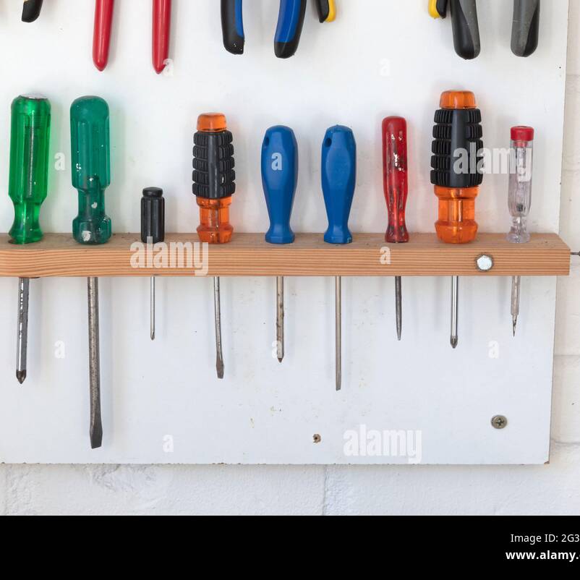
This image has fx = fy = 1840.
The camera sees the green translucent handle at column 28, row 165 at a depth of 1.37 m.
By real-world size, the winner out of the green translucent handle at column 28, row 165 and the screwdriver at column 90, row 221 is the screwdriver.
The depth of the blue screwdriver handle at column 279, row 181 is 1.36 m.
